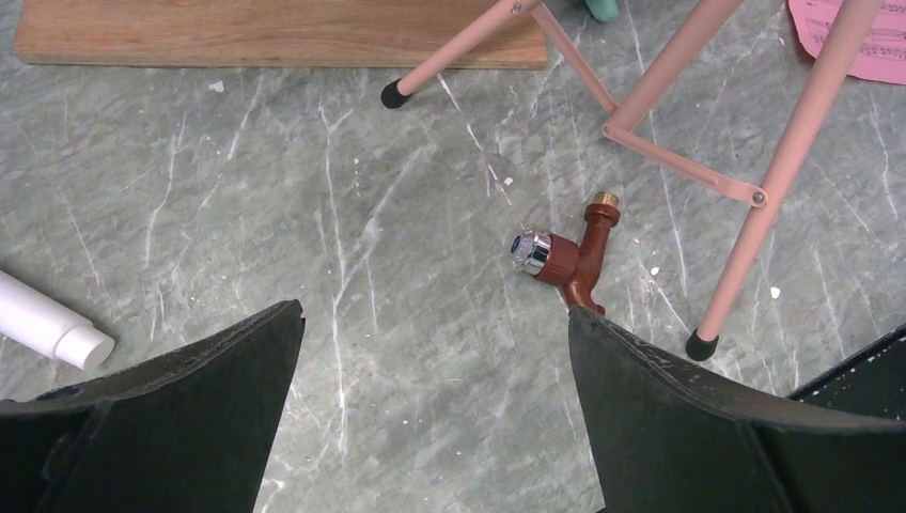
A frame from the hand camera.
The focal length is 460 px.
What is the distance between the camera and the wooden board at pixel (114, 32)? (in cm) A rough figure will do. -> The camera is 38cm from the wooden board at pixel (114, 32).
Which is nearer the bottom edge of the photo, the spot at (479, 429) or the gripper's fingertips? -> The spot at (479, 429) is closer to the bottom edge than the gripper's fingertips.
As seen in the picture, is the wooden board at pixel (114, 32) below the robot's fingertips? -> No.
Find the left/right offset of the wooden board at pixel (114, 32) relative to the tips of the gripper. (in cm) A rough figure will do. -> Best guess: 28cm to the left.
